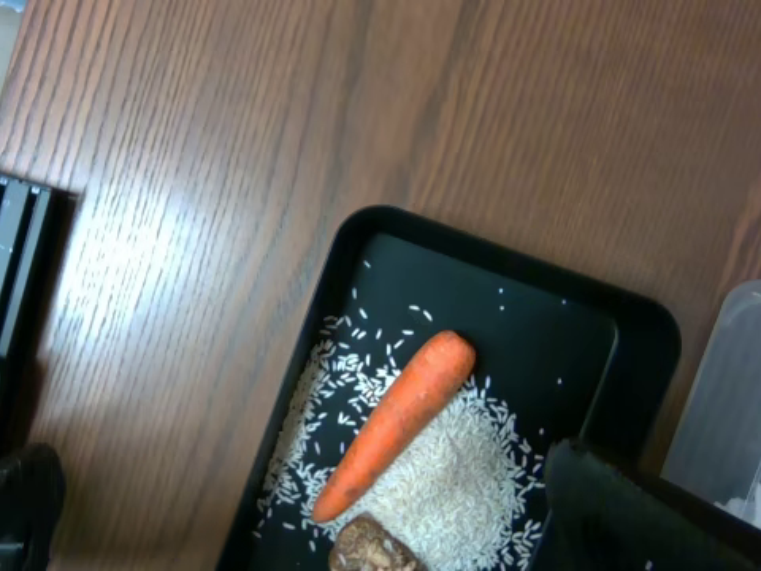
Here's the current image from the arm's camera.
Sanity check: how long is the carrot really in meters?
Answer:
approx. 0.133 m
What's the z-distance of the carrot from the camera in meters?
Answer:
approx. 0.280 m
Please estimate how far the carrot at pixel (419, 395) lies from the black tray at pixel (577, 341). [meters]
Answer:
approx. 0.102 m
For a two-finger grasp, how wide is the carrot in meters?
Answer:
approx. 0.027 m
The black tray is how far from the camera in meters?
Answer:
approx. 0.298 m
